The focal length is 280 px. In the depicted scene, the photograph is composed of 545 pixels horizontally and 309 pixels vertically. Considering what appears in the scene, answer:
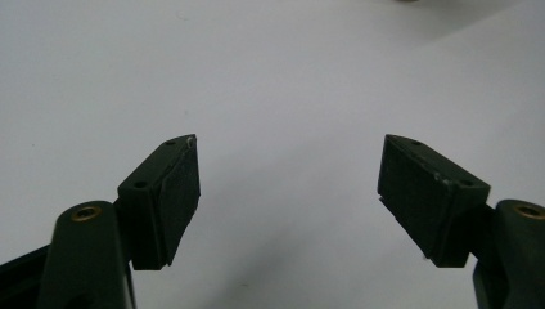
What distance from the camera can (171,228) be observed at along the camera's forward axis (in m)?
0.08

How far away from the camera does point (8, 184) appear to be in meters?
0.15

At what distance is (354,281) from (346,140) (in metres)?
0.08

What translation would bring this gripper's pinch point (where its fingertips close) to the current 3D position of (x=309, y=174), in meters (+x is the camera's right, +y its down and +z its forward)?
(0.012, 0.004, 0.051)

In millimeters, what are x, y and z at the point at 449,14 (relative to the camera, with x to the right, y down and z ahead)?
(170, -134, 266)

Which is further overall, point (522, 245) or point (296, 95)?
point (296, 95)

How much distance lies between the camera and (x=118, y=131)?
0.17 metres

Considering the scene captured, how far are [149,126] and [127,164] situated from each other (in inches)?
1.11

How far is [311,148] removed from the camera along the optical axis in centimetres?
17.5

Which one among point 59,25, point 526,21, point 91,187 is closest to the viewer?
point 91,187

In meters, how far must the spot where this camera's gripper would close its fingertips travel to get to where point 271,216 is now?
0.05

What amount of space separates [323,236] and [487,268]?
0.08m

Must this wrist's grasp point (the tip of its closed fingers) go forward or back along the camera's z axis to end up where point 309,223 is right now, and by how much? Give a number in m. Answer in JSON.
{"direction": "forward", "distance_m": 0.035}

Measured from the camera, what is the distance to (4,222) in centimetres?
14.0

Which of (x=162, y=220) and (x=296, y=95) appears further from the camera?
(x=296, y=95)

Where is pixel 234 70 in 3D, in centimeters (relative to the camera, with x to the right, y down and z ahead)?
(-2.8, -6.3, 20.9)

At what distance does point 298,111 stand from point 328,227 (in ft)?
0.27

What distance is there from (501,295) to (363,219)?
9.0 cm

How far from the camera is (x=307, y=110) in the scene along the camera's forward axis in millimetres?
192

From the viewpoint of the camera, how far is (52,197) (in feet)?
0.49

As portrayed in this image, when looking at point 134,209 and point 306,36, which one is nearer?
point 134,209

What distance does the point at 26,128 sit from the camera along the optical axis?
171mm

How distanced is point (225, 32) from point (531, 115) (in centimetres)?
24.0

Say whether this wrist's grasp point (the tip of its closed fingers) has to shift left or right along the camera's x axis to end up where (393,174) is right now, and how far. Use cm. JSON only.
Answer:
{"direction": "right", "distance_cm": 3.2}

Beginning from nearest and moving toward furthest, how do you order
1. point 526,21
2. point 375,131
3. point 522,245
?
point 522,245
point 375,131
point 526,21

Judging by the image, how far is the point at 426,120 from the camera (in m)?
0.19

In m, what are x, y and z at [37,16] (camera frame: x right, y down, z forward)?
(-0.195, -0.115, 0.230)
